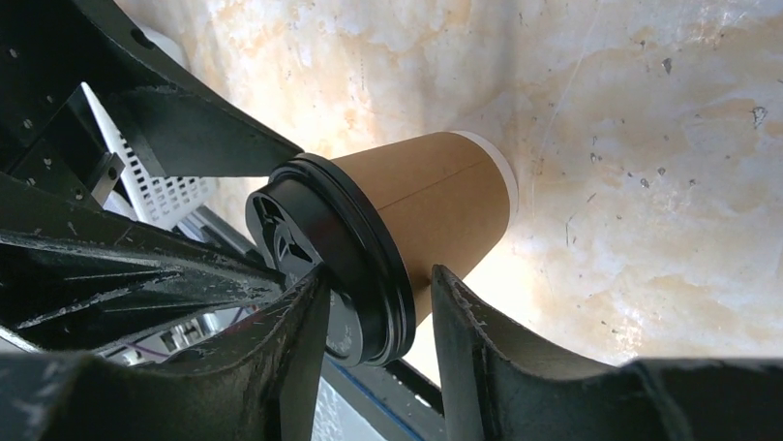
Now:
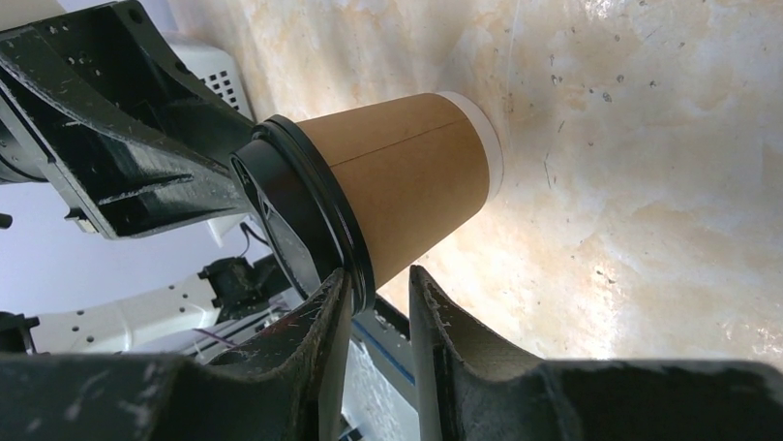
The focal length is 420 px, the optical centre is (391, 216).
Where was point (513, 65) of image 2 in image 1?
[551, 135]
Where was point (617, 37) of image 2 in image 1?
[667, 137]
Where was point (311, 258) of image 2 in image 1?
moved
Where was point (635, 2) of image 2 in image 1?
[690, 113]
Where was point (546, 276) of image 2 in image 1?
[546, 319]
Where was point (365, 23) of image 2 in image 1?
[378, 57]
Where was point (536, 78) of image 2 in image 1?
[574, 152]
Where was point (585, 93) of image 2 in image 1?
[622, 175]
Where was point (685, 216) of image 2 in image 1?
[699, 290]
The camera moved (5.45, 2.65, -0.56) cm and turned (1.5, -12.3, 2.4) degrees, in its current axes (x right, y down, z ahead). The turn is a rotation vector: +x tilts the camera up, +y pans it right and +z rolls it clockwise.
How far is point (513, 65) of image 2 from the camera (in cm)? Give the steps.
Match in image 1: (551, 135)
Lens distortion: small
Without the rotation = (551, 135) rotated by (-1.5, 12.3, -2.4) degrees = (660, 128)
Shift in x = 660 − 513 = 147 px
Pixels from centre = 660 − 391 = 269 px
Depth = (focal length × move right − pixels from centre × move ahead) ÷ shift = (420 × 5.45 − 269 × (-0.56)) ÷ 147 = (2289 − (-150.64)) ÷ 147 = 2439.64 ÷ 147 = 16.6 cm
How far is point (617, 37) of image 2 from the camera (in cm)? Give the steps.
Match in image 1: (667, 137)
Lens distortion: small
Without the rotation = (667, 137) rotated by (-1.5, 12.3, -2.4) degrees = (813, 119)
Shift in x = 813 − 617 = 196 px
Pixels from centre = 813 − 391 = 422 px
Depth = (focal length × move right − pixels from centre × move ahead) ÷ shift = (420 × 5.45 − 422 × (-0.56)) ÷ 196 = (2289 − (-236.32)) ÷ 196 = 2525.32 ÷ 196 = 12.9 cm
